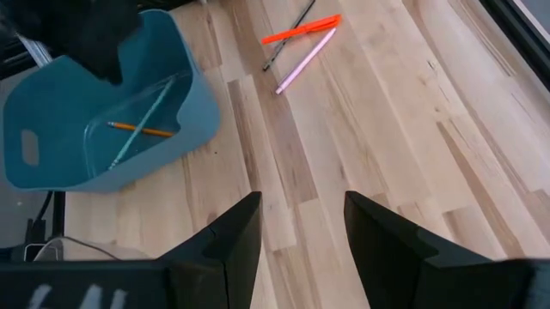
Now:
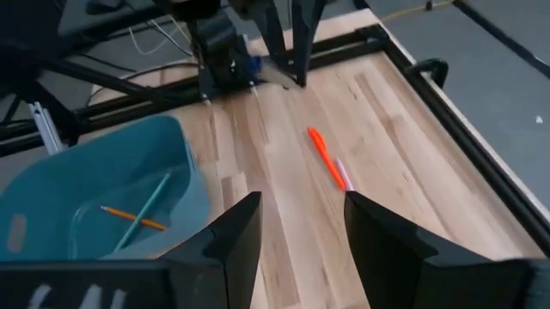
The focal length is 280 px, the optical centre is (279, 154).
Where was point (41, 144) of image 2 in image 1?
[34, 62]
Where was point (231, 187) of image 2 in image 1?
[239, 91]
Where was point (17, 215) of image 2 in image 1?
[24, 130]
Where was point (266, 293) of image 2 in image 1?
[284, 193]
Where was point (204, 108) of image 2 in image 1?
[200, 8]
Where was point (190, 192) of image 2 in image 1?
[194, 92]
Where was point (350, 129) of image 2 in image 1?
[368, 15]
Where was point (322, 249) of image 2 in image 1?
[339, 146]
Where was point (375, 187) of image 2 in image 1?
[397, 78]
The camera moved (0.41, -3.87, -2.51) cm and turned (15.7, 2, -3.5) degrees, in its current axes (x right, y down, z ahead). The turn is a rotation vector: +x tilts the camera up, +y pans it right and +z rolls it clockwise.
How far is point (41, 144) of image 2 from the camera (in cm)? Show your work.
In image 1: (34, 62)
Lens distortion: small
Corrected for the turn = (34, 62) rotated by (-15.7, -2, 3.5) degrees = (35, 126)
Parallax in y = 126 - 144 = -18 px
Pixels from centre = 126 - 154 = -28 px
Depth = (focal length * move down - pixels from centre * move ahead) / parallax = (280 * (-3.87) - (-28) * (-2.51)) / (-18) = (-1083.6 - 70.28) / (-18) = -1153.88 / (-18) = 64.1 cm
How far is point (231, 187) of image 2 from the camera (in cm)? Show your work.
In image 1: (239, 91)
Lens distortion: small
Corrected for the turn = (239, 91) rotated by (-15.7, -2, 3.5) degrees = (232, 166)
Parallax in y = 166 - 187 = -21 px
Pixels from centre = 166 - 154 = 12 px
Depth = (focal length * move down - pixels from centre * move ahead) / parallax = (280 * (-3.87) - 12 * (-2.51)) / (-21) = (-1083.6 - (-30.12)) / (-21) = -1053.48 / (-21) = 50.2 cm
